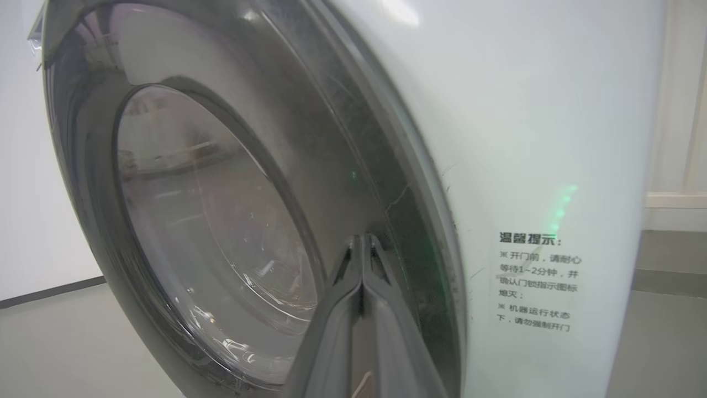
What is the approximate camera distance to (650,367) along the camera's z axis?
1.539 feet
